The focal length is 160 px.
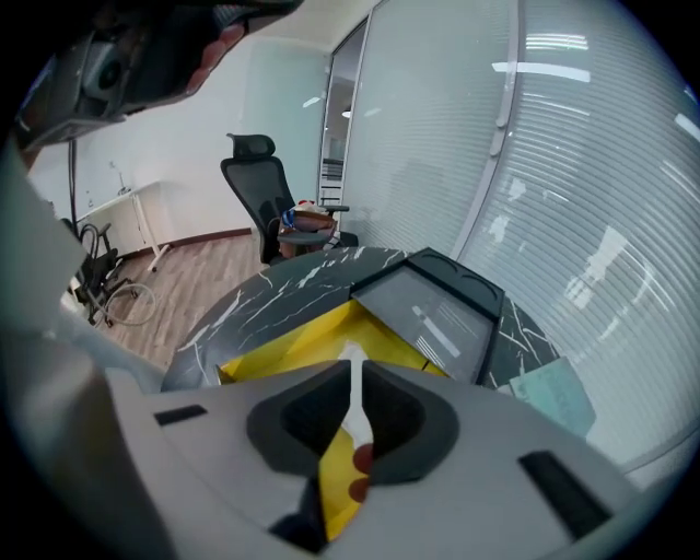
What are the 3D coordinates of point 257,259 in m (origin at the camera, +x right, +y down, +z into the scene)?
(-0.925, -0.173, 1.461)

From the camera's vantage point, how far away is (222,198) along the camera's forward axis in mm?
1515

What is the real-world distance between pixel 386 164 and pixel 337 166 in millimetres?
1581

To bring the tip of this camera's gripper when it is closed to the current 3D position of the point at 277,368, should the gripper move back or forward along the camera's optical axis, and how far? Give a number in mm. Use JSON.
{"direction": "forward", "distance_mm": 86}

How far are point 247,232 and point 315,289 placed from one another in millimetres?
2047

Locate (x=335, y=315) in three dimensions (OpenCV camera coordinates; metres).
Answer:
(-0.026, 0.056, 0.236)

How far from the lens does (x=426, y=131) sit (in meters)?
0.522

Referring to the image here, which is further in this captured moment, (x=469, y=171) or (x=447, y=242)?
(x=447, y=242)

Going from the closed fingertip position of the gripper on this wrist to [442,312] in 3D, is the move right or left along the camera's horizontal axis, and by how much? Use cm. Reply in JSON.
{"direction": "right", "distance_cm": 15.5}

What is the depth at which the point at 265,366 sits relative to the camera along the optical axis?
0.616 feet

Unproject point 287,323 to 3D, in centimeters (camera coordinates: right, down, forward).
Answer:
(-11.0, 7.6, 25.8)

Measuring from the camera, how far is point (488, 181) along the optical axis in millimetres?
381

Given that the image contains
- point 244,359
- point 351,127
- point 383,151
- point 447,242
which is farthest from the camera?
point 351,127

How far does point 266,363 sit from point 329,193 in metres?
2.531

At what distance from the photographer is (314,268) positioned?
388mm

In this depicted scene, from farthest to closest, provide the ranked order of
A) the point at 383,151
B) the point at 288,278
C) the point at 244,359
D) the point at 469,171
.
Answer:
the point at 383,151, the point at 469,171, the point at 288,278, the point at 244,359

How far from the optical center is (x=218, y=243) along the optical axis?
65.09 inches

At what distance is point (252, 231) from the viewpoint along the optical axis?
183.1 centimetres

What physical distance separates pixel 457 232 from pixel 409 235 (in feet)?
0.831

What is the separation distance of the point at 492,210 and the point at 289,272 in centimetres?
61.6

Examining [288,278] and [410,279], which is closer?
[410,279]

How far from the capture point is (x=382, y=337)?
0.249 m

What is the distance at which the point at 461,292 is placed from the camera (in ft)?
0.895

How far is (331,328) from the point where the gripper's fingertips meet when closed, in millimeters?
146

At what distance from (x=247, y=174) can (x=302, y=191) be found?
1.378 m

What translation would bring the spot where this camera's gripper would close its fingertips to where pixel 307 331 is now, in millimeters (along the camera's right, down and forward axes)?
(-55, 21, 108)

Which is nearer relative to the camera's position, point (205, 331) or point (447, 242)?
point (205, 331)
